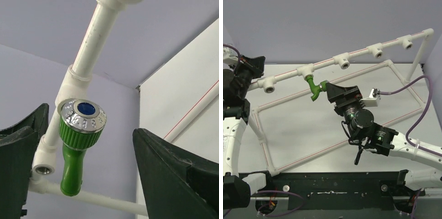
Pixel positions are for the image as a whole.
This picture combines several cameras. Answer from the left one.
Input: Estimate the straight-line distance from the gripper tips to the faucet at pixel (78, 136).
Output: 0.3 inches
